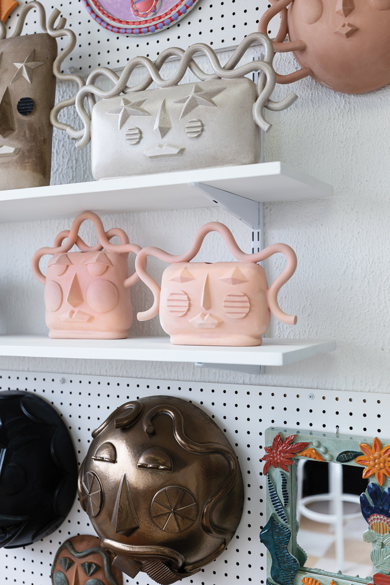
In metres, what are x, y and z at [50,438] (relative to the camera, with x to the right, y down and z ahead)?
(-0.30, 0.30, 1.24)

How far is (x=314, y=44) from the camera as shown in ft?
3.14

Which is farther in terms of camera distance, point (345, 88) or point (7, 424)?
point (7, 424)

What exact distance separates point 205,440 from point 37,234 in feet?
2.01

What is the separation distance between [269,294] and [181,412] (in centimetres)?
29

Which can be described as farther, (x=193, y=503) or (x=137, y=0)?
(x=137, y=0)

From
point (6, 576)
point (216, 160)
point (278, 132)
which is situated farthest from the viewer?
point (6, 576)

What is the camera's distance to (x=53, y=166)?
1327 millimetres

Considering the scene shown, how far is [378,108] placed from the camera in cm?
102

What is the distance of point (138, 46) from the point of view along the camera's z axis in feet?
3.99

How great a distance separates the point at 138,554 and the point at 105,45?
982 mm

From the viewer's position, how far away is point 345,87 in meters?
0.99

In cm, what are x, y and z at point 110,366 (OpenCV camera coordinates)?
(-18, 16, 128)

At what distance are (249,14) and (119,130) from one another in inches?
14.2

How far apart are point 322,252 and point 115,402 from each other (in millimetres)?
523

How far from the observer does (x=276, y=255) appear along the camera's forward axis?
1.11m

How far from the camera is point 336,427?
1.05 metres

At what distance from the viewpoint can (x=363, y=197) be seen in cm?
104

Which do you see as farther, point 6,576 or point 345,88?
point 6,576

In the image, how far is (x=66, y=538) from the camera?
1299 mm

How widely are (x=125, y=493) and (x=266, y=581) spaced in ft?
1.01

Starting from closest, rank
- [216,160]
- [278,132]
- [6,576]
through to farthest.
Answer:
1. [216,160]
2. [278,132]
3. [6,576]

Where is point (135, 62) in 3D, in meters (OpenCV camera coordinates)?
(-0.10, -0.39, 1.00)
